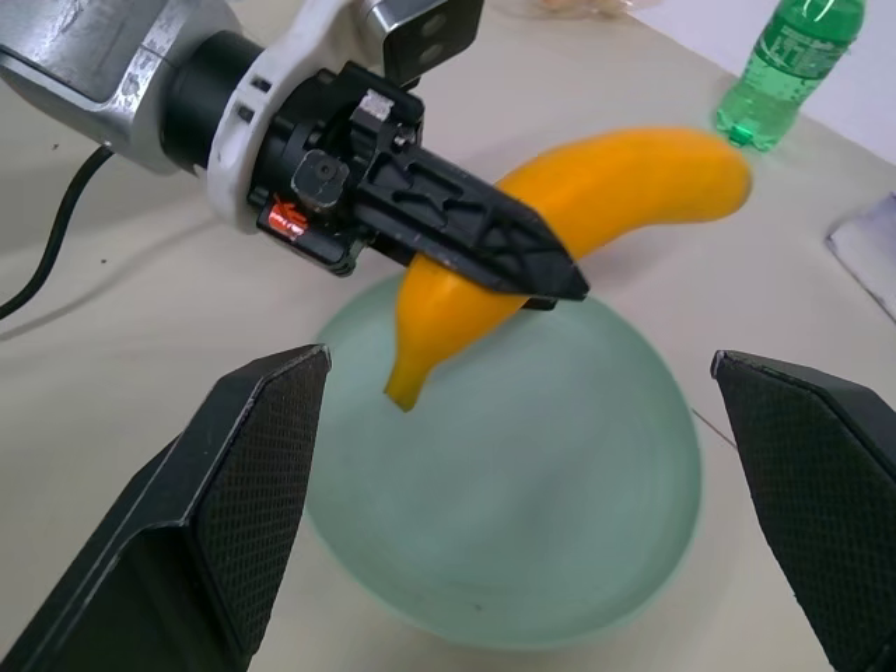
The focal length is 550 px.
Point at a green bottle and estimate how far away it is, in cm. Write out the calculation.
Position in the image: (780, 63)
Opposite edges: (755, 45), (820, 84)
Size in the image = sqrt((820 - 755)^2 + (84 - 45)^2) = 76 px
Physical size: about 6.0 cm
Depth = focal length * physical size / size in the image = 550 * 6.0 / 76 = 43.4 cm
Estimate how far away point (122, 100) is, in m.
0.145
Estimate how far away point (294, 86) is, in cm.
15.4
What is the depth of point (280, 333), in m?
0.282
